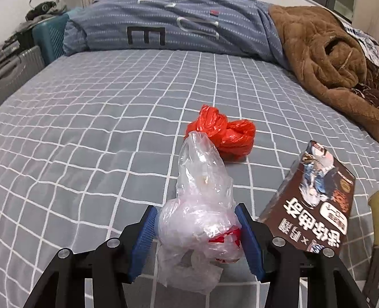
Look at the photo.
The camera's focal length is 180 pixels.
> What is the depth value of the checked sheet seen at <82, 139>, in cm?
23.5 centimetres
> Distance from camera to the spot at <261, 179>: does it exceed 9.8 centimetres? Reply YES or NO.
YES
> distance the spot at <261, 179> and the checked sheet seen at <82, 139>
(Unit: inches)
10.3 inches
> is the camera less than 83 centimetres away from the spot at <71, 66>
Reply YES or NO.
YES
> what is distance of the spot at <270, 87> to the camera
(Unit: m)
0.432 metres
